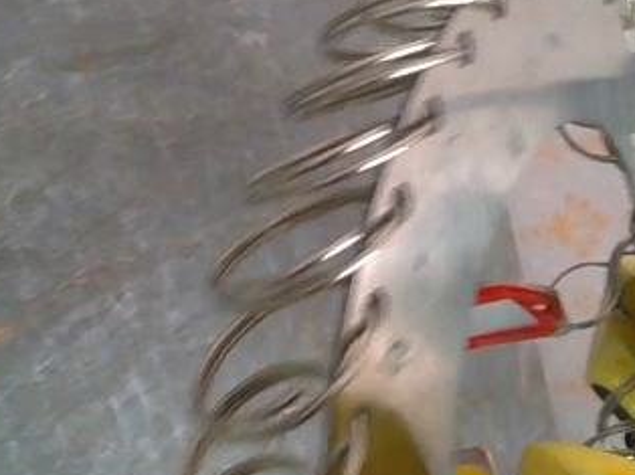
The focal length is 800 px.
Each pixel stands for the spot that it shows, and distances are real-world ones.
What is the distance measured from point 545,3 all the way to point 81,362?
0.21 metres

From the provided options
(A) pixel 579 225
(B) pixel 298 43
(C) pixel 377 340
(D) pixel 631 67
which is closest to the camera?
(C) pixel 377 340

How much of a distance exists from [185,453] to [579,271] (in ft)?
1.68

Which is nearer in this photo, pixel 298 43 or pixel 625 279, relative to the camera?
pixel 625 279

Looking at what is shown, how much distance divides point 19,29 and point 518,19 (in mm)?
224

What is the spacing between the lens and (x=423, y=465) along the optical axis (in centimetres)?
9.7

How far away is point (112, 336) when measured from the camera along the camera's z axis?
293 millimetres

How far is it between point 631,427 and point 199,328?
0.592 feet

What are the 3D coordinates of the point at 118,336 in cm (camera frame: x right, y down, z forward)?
(-7.5, 3.7, 29.5)

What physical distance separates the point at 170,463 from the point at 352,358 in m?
0.24

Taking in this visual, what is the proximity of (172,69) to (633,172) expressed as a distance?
0.787 feet

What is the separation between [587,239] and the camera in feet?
2.42

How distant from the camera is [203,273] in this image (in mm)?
345

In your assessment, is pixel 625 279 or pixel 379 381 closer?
pixel 379 381

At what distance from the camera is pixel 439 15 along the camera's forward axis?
100 millimetres

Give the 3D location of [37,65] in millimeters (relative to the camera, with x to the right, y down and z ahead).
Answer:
(-105, -64, 285)

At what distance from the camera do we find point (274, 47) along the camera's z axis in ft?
1.42

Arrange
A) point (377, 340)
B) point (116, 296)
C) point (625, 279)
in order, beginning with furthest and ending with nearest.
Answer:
1. point (116, 296)
2. point (625, 279)
3. point (377, 340)

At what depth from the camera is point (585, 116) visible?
13.2 cm

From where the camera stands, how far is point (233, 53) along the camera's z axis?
39.9 centimetres

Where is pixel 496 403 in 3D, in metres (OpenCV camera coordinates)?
(0.125, 0.117, 0.595)

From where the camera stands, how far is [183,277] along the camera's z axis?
1.093ft

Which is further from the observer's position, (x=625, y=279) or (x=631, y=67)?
(x=625, y=279)
